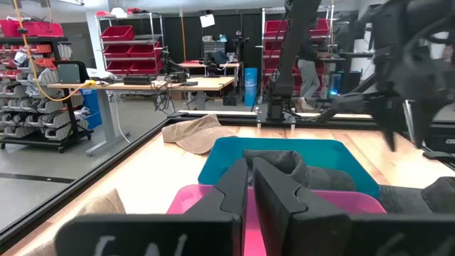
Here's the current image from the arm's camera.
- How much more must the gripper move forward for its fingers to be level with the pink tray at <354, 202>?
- About 150 millimeters along the axis.
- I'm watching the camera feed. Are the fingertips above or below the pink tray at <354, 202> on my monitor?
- The fingertips appear above the pink tray at <354, 202> in the photo.
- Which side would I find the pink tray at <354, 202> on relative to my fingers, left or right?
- I'd say right.
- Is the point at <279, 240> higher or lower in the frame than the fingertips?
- The point at <279, 240> is lower in the frame.
